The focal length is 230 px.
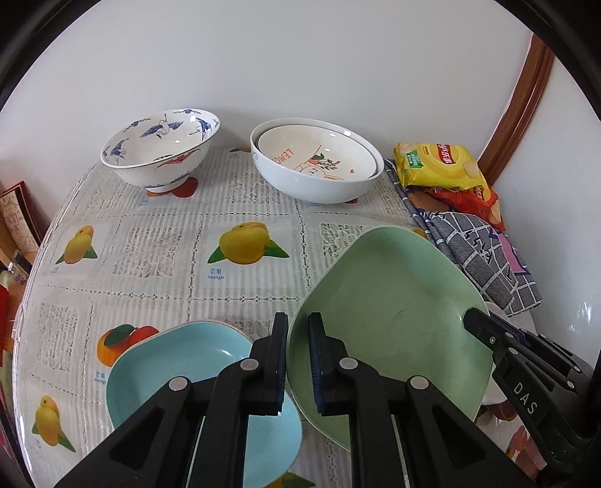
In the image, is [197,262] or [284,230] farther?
[284,230]

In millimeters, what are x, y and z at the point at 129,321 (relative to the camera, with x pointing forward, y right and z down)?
(183, -168, 62)

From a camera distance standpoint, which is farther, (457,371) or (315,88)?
(315,88)

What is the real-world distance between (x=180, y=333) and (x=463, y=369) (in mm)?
227

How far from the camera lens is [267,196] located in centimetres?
31.2

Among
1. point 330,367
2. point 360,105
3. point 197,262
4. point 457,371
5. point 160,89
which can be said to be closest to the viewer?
point 330,367

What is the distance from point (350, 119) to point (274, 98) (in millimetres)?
151

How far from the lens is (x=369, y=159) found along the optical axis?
325 mm

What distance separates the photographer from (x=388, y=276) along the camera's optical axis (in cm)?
15.6

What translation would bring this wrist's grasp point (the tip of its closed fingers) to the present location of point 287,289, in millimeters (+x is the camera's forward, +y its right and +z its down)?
(106, -10, -5)

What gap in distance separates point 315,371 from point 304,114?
41.9 centimetres

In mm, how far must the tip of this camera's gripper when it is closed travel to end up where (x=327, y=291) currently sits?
25

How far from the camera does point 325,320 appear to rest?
131 mm

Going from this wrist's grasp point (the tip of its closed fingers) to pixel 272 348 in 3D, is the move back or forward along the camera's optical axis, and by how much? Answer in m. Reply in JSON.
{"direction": "back", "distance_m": 0.041}

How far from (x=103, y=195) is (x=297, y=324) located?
375mm

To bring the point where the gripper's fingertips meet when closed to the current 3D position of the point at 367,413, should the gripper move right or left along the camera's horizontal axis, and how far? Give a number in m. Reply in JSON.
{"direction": "right", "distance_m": 0.021}

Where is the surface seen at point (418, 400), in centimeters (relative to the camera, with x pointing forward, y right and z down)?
(5.6, 3.9, 4.5)

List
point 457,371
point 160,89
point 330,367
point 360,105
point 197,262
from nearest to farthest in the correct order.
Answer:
point 330,367
point 457,371
point 197,262
point 160,89
point 360,105

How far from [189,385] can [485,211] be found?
52.0cm

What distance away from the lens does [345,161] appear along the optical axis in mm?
360

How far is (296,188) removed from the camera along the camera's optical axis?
10.60 inches

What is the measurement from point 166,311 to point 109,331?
0.074 meters

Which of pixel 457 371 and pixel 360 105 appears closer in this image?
pixel 457 371

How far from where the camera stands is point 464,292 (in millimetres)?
143

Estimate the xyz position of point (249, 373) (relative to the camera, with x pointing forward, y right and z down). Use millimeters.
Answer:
(72, -16, 39)

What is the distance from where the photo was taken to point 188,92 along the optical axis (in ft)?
0.927

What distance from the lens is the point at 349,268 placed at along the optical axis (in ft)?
0.466
